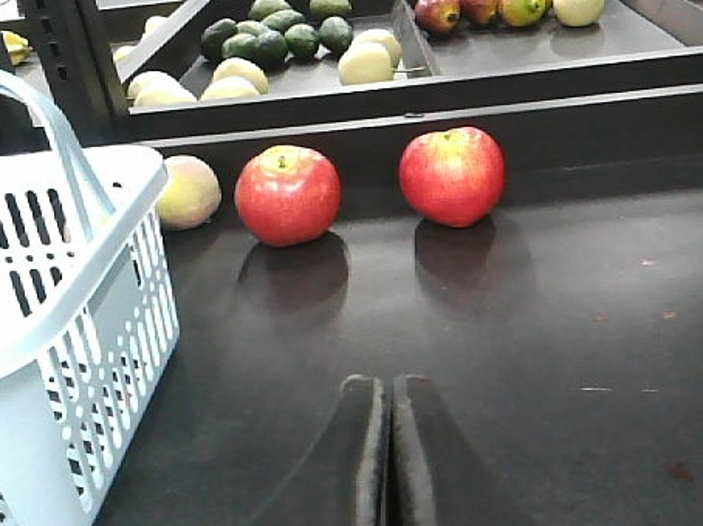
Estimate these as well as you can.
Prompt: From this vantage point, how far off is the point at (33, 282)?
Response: About 62.4 cm.

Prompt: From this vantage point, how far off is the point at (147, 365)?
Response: About 53.5 cm.

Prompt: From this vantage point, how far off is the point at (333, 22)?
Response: About 130.1 cm.

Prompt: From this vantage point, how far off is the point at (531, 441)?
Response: About 46.5 cm.

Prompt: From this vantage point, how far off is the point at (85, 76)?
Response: About 83.5 cm.

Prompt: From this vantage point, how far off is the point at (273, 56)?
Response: About 126.9 cm.

